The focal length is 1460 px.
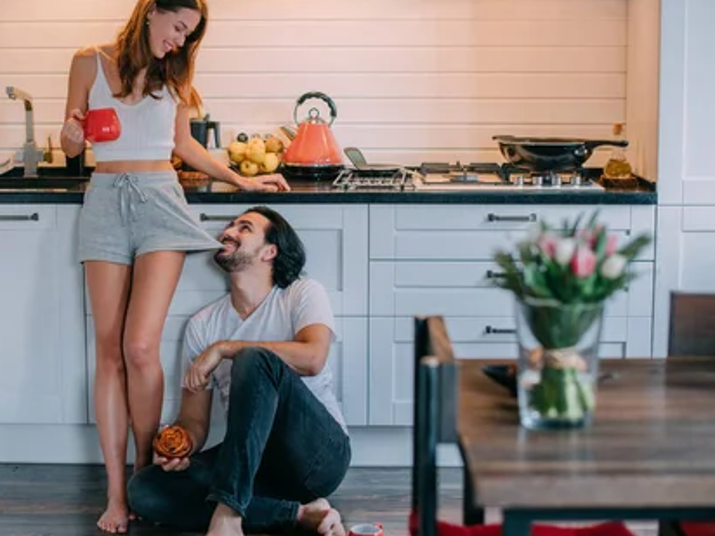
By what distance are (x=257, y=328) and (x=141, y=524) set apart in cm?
64

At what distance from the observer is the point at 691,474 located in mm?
2151

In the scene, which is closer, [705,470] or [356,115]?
[705,470]

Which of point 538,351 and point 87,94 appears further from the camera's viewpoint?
point 87,94

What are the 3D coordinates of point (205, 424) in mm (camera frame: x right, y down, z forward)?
(-435, 448, 4169)

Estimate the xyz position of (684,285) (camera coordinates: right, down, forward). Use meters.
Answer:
(1.01, 0.05, 4.54)

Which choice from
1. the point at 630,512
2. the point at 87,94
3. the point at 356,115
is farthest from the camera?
the point at 356,115

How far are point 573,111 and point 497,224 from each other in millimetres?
791

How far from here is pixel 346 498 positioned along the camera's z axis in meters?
4.31

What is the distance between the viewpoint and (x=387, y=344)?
451 cm

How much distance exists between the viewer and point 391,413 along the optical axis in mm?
4549

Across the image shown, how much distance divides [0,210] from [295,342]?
1084 mm

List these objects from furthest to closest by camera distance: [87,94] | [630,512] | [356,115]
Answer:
[356,115], [87,94], [630,512]

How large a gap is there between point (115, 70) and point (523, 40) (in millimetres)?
1566

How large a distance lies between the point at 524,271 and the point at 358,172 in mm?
2386

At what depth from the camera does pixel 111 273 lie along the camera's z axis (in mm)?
4161

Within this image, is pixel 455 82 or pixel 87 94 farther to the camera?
pixel 455 82

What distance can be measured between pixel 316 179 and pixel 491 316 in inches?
29.7

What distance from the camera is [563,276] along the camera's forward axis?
230 centimetres

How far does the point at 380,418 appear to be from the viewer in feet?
14.9

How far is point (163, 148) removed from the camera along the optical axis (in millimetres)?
4172

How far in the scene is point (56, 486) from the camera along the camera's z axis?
442 centimetres

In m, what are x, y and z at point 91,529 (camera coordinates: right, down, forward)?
(-0.74, 0.73, 4.03)
